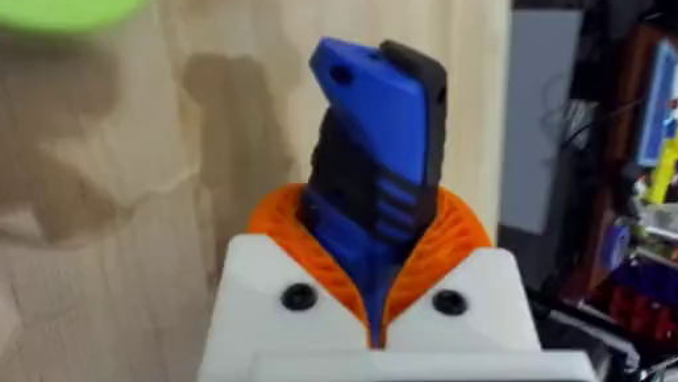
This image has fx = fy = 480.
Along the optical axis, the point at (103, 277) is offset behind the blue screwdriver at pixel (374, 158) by 5.2 centimeters.
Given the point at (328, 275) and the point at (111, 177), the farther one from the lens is the point at (111, 177).
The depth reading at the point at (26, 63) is 18.0 centimeters.
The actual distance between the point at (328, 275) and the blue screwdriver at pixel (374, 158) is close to 4.5 centimeters.
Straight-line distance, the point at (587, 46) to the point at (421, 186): 143.6 centimeters.
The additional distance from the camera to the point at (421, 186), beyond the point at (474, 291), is 2.9 centimeters.
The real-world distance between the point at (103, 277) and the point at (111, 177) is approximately 4.6 centimeters.
